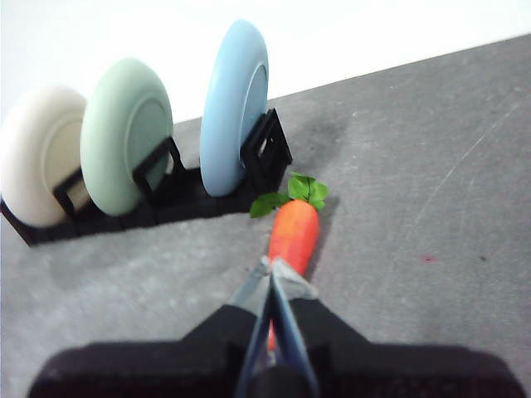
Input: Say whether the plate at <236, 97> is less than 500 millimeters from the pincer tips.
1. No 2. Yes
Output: 2
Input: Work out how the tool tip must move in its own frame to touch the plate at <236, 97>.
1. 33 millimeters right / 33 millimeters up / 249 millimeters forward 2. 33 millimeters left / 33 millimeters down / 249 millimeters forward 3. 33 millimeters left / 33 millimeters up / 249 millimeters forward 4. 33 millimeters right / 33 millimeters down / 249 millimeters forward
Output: 3
